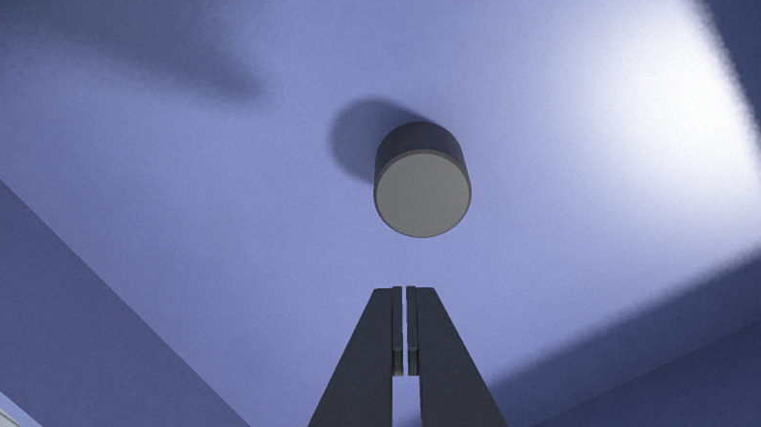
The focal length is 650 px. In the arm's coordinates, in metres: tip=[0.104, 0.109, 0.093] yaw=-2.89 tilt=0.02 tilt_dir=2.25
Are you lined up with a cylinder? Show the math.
Cylinder: at (421, 180)
Spot straight below the gripper: (401, 198)
Offset right in the image ≈ 0.007 m
Offset up in the image ≈ 0.007 m
Image right, in the arm's axes = (cos(yaw), sin(yaw)) = (cos(-2.89), sin(-2.89)) = (-0.969, -0.249)
Image up, in the arm's axes = (-sin(yaw), cos(yaw)) = (0.249, -0.969)
Move = offset right · image right + offset up · image up = 0.007 · (-0.969, -0.249) + 0.007 · (0.249, -0.969) = (-0.005, -0.009) m
New position = tip + move = (0.104, 0.109) + (-0.005, -0.009) = (0.099, 0.100) m
Length of the move = √((-0.005)² + (-0.009)²) = 0.010 m
Lined up (within 0.02 m)? 0.010 < 0.02, so yes
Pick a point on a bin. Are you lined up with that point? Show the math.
Bin: at (270, 241)
Spot straight below the gripper: (401, 198)
Offset right in the image ≈ -0.050 m
Offset up in the image ≈ -0.030 m
Image right, in the arm's axes = (cos(yaw), sin(yaw)) = (cos(-2.89), sin(-2.89)) = (-0.969, -0.249)
Image up, in the arm's axes = (-sin(yaw), cos(yaw)) = (0.249, -0.969)
Move = offset right · image right + offset up · image up = -0.050 · (-0.969, -0.249) + (-0.030) · (0.249, -0.969) = (0.041, 0.042) m
New position = tip + move = (0.104, 0.109) + (0.041, 0.042) = (0.145, 0.151) m
Length of the move = √(0.041² + 0.042²) = 0.059 m
Lined up (within 0.02 m)? 0.059 ≥ 0.02, so no
